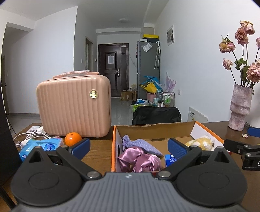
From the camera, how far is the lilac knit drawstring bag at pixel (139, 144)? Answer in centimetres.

31.7 centimetres, roughly.

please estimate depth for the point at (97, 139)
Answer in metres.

Somewhere near 0.452 metres.

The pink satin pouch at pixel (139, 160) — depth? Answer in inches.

Close to 9.0 inches.

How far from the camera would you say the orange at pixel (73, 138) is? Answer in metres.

About 0.364 metres.

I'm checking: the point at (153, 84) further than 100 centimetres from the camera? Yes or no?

yes

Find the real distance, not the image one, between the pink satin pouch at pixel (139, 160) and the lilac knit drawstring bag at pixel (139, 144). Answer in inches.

About 3.5 inches apart.

